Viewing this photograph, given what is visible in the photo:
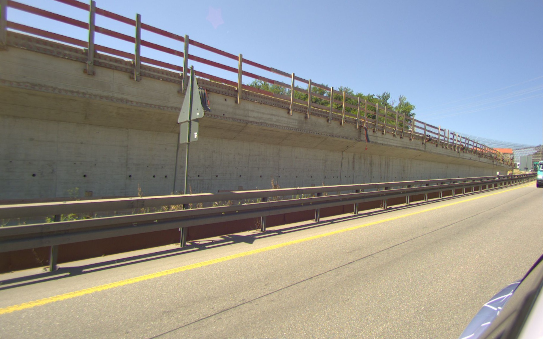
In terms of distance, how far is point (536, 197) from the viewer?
14.5 metres

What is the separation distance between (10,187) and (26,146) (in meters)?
1.06

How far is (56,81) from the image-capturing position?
6758 millimetres

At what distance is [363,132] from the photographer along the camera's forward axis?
15.9m

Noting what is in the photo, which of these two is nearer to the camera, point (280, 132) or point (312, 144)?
point (280, 132)

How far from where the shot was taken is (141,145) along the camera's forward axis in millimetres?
9079

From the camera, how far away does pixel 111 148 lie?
8.54 meters

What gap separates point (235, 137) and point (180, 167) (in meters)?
2.50

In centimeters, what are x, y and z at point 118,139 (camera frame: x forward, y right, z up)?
(863, -459, 78)

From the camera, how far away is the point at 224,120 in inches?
391

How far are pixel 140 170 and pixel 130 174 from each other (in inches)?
12.9

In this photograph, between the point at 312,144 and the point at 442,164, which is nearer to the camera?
the point at 312,144

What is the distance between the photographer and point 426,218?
8227mm

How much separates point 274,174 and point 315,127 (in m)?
2.88

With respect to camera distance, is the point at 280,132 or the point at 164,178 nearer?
the point at 164,178

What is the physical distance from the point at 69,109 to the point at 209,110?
3.65m

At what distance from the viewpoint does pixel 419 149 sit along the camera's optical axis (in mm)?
21410

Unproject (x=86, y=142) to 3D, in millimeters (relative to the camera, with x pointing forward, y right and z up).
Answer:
(8101, -5232, 671)

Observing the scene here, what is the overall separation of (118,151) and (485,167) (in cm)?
5135

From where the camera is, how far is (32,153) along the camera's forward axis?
289 inches

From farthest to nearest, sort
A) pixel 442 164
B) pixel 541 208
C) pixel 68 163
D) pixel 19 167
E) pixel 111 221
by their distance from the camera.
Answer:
1. pixel 442 164
2. pixel 541 208
3. pixel 111 221
4. pixel 68 163
5. pixel 19 167

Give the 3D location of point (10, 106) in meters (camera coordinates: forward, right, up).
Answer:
(6.73, -6.18, 1.39)

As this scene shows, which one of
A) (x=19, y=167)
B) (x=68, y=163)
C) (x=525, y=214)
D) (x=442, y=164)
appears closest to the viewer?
(x=19, y=167)
